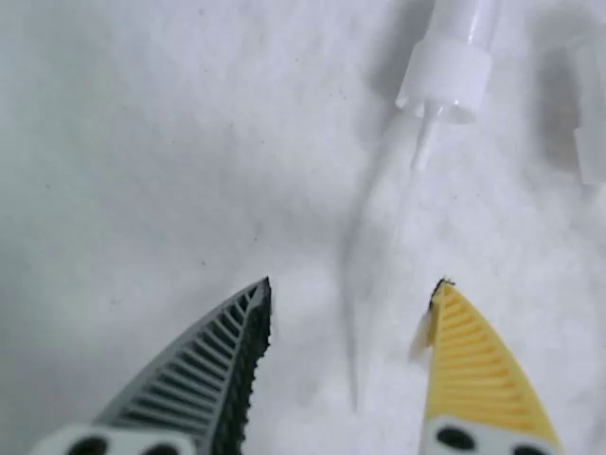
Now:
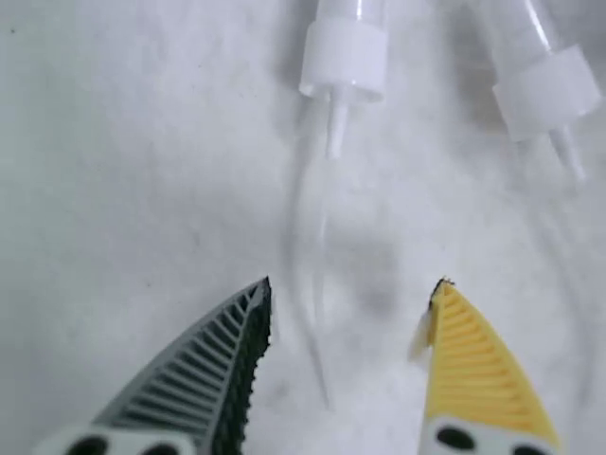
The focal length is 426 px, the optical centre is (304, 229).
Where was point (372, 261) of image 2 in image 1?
[427, 275]
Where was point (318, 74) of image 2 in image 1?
[419, 89]
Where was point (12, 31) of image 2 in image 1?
out of view
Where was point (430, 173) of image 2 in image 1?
[498, 201]
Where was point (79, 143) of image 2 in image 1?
[164, 115]
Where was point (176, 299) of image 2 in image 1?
[230, 279]
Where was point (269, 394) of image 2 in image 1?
[302, 386]
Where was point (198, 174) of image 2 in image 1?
[274, 164]
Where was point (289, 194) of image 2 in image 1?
[358, 198]
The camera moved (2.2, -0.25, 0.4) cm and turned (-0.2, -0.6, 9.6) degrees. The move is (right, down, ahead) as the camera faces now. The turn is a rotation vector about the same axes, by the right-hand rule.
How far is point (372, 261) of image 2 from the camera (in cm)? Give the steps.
Match in image 1: (427, 275)
Lens distortion: small
With the camera's turn undone = (427, 275) rotated by (0.2, 0.6, -9.6) degrees = (438, 252)
Disparity in x = 438 − 372 = 66 px
Pixels from centre = 438 − 304 = 134 px
Depth = (focal length × move right − pixels from centre × move ahead) ÷ disparity = (426 × 2.2 − 134 × 0.4) ÷ 66 = (937.2 − 53.6) ÷ 66 = 883.6 ÷ 66 = 13.4 cm
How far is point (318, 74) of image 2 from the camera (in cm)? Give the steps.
Match in image 1: (419, 89)
Lens distortion: small
With the camera's turn undone = (419, 89) rotated by (0.2, 0.6, -9.6) degrees = (399, 69)
Disparity in x = 399 − 318 = 81 px
Pixels from centre = 399 − 304 = 95 px
Depth = (focal length × move right − pixels from centre × move ahead) ÷ disparity = (426 × 2.2 − 95 × 0.4) ÷ 81 = (937.2 − 38) ÷ 81 = 899.2 ÷ 81 = 11.1 cm
